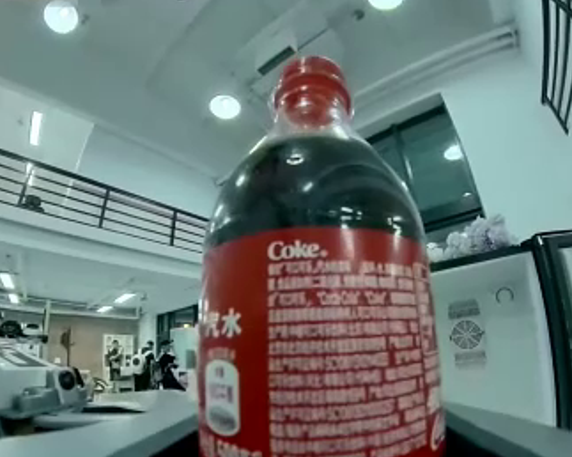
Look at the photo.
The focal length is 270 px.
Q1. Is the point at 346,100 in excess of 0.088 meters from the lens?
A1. yes

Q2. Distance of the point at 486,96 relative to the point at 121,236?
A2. around 5.73 meters

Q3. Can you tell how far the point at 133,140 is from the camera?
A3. around 4.75 meters

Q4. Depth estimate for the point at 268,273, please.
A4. around 0.06 meters

